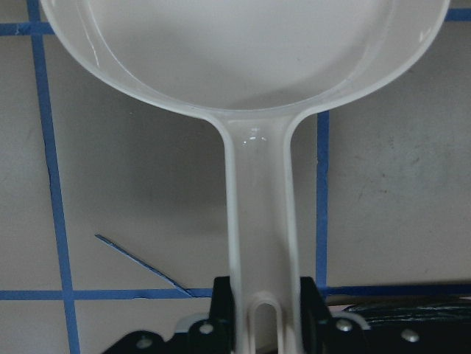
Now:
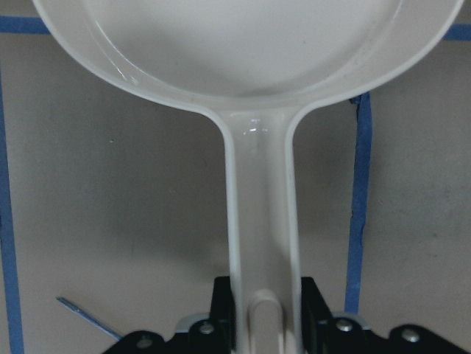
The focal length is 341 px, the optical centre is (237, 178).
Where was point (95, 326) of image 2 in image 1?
[125, 256]
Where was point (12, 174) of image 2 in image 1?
[58, 141]
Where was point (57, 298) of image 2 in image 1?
[95, 235]
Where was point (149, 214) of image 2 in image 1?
[162, 168]
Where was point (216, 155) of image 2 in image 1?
hidden
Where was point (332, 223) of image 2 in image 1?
[302, 169]
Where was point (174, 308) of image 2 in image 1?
[185, 240]
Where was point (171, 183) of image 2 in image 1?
[177, 143]
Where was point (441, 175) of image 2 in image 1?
[385, 127]
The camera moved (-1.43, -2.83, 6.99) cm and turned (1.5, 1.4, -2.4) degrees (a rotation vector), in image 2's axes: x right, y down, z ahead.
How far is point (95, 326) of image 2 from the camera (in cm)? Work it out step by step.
Same point in image 1: (125, 256)
Lens distortion: small
Without the rotation = (125, 256) rotated by (-1.5, -1.4, 2.4) degrees = (112, 261)
Disparity in y = 261 - 326 = -65 px
Pixels from centre = 261 - 178 = 83 px
Depth = (focal length · move down - pixels from centre · move ahead) / disparity = (341 · (-2.83) - 83 · 6.99) / (-65) = (-965.03 - 580.17) / (-65) = -1545.2 / (-65) = 23.8 cm
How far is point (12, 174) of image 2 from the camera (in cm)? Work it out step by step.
Same point in image 1: (58, 141)
Lens distortion: small
Without the rotation = (58, 141) rotated by (-1.5, -1.4, 2.4) degrees = (49, 142)
Disparity in x = 49 - 12 = 37 px
Pixels from centre = 49 - 237 = -188 px
Depth = (focal length · move right - pixels from centre · move ahead) / disparity = (341 · (-1.43) - (-188) · 6.99) / 37 = (-487.63 - (-1314.12)) / 37 = 826.49 / 37 = 22.3 cm
